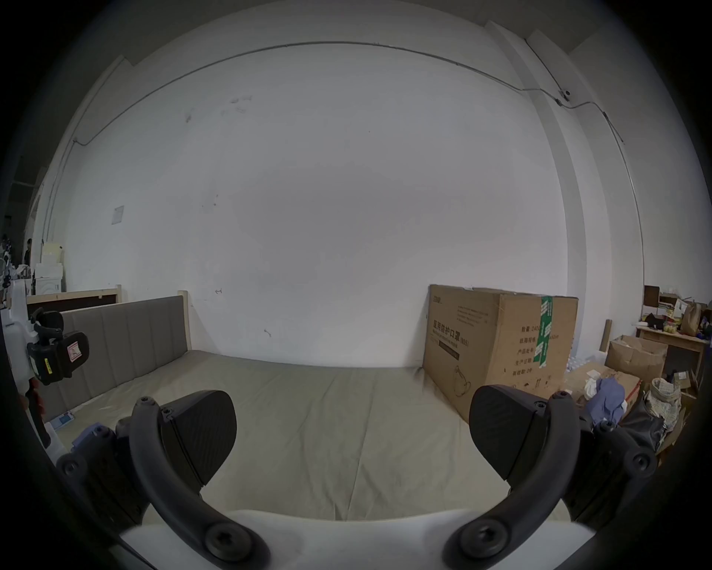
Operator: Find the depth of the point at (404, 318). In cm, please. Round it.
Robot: around 117 cm
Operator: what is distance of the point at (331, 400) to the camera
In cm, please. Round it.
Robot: around 78 cm
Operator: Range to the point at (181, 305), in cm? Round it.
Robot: around 103 cm
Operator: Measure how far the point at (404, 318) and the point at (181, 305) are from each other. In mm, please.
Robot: around 1379 mm
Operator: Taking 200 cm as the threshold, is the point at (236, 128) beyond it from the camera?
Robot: no
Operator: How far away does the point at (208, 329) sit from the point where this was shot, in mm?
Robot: around 1111 mm
